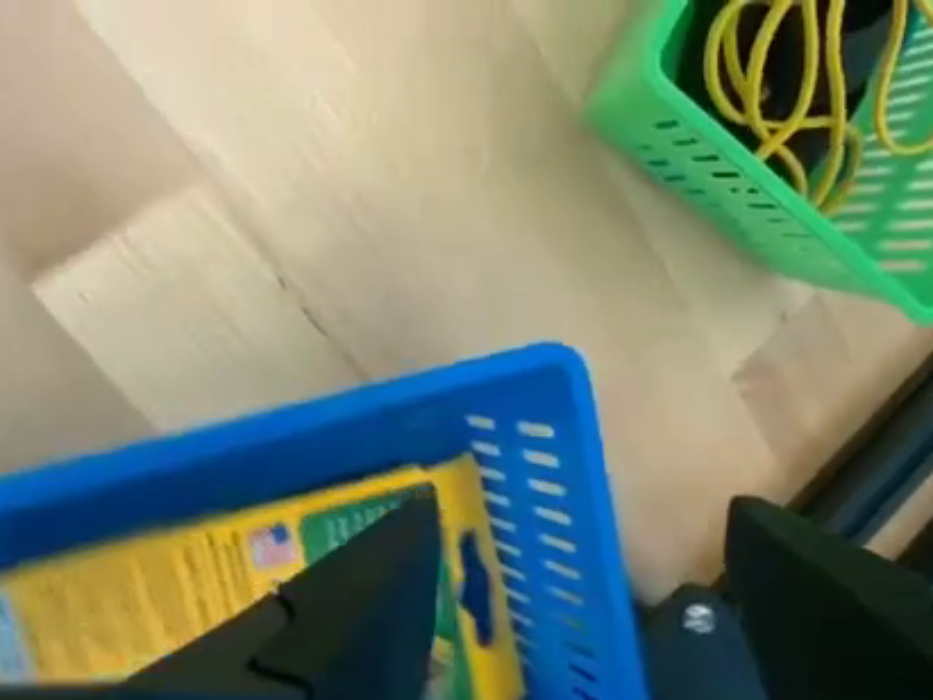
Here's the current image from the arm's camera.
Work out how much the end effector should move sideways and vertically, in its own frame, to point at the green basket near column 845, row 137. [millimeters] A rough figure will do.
87 right, 54 up
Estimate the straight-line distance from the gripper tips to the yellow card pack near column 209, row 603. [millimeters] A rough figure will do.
99
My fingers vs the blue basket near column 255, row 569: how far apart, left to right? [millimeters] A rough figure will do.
71 left
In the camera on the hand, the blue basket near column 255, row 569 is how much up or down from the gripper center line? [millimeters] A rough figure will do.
37 down
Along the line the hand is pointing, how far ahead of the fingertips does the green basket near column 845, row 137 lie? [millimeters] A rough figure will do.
144
